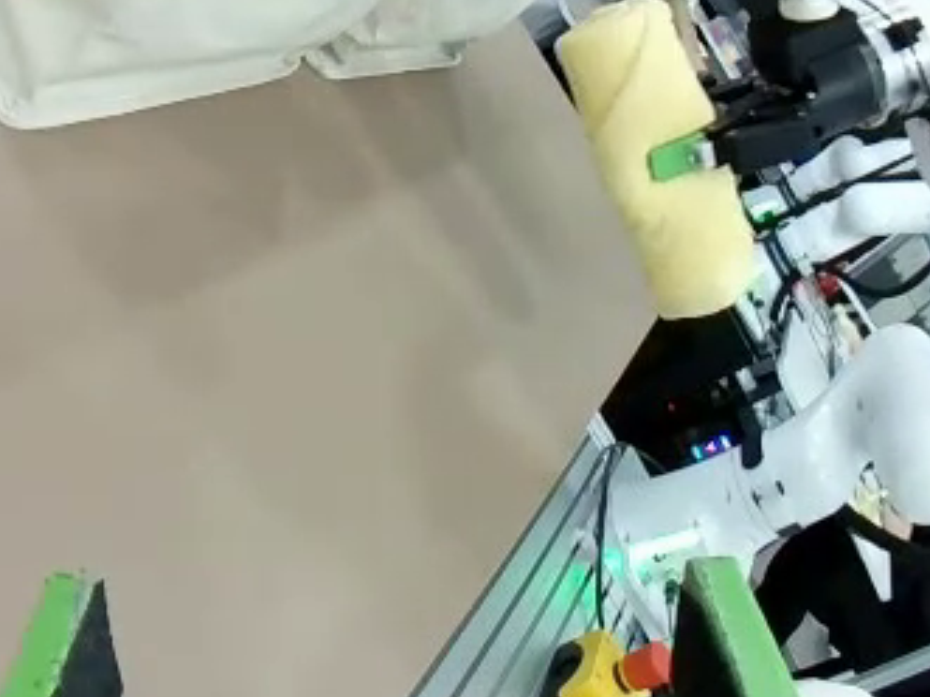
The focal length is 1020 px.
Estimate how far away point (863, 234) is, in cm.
191.6
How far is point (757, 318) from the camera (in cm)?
216.9
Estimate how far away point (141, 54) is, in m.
0.436
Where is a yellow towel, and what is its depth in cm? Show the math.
Pixel: (636, 77)
Edges: (608, 5), (717, 310)
Span in pixels = √((717 − 608)² + (310 − 5)²) = 324 px
True span ≈ 20.9 cm
Depth = focal length × true span / span in pixels = 1020 × 20.9 / 324 = 65.8 cm
